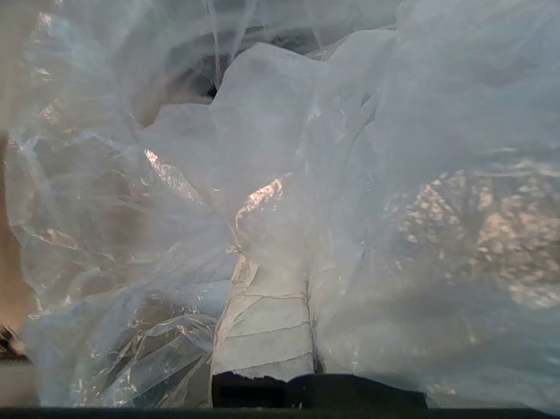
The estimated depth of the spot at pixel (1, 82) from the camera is 32 inches.
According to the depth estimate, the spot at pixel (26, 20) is 34 inches from the camera.
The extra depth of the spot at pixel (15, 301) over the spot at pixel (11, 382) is 11 inches.
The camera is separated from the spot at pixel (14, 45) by 33 inches.
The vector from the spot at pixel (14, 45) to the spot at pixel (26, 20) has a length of 3 inches.
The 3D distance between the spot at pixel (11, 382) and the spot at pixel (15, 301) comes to 14 inches.
